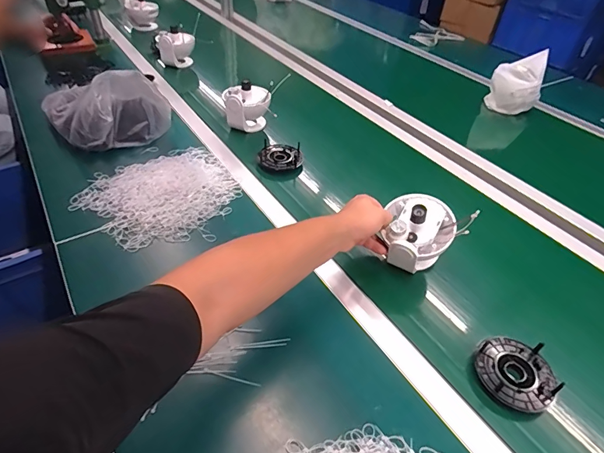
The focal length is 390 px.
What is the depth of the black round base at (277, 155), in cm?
87.6
